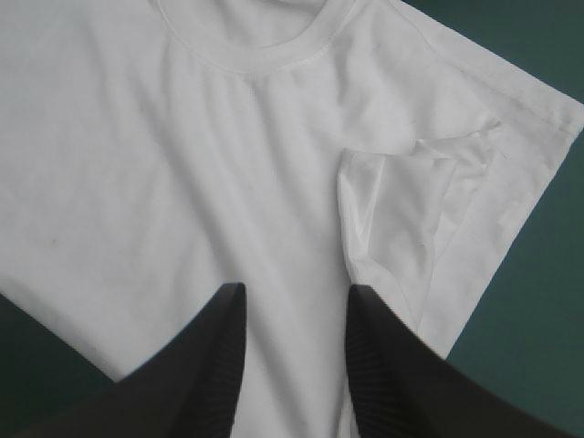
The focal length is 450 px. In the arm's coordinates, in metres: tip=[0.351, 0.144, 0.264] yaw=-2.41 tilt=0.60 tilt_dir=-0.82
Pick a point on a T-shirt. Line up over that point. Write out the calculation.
T-shirt: pixel (298, 151)
Spot straight below the gripper: (294, 310)
Error right in the picture ~ 0.002 m
Error up in the picture ~ 0.111 m
Picture right, in the arm's axes = (cos(yaw), sin(yaw)) = (cos(-2.41), sin(-2.41)) = (-0.744, -0.668)
Picture up, in the arm's axes = (-sin(yaw), cos(yaw)) = (0.668, -0.744)
Move = error right * picture right + error up * picture up = 0.002 * (-0.744, -0.668) + 0.111 * (0.668, -0.744) = (0.073, -0.084) m
Goal = tip + move = (0.351, 0.144) + (0.073, -0.084) = (0.424, 0.060) m
Distance to move = sqrt(0.073**2 + (-0.084)**2) = 0.111 m
Lined up already (within 0.02 m)? 0.111 >= 0.02, so no
